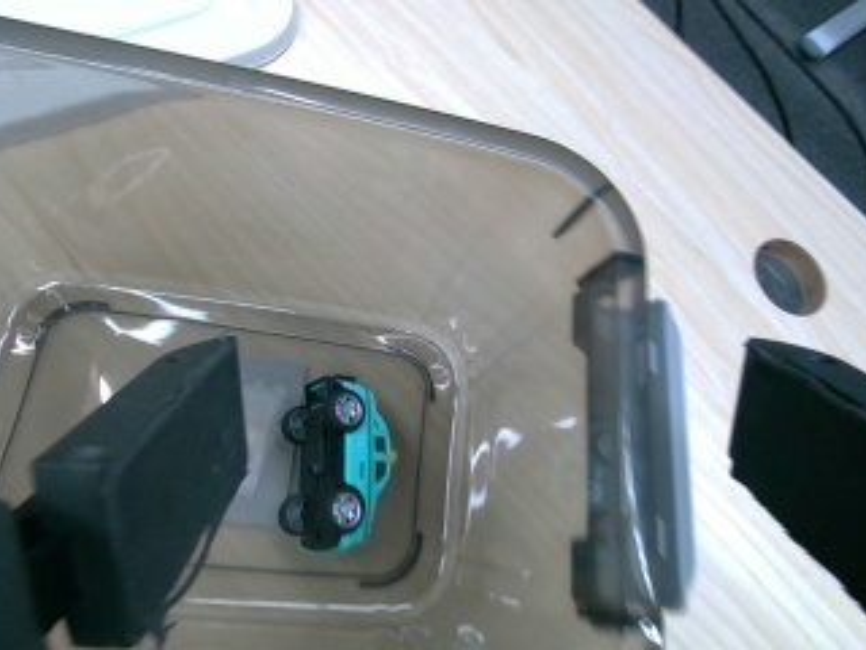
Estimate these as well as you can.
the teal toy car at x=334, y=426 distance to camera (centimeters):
22
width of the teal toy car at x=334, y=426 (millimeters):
37
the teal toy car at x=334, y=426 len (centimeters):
6
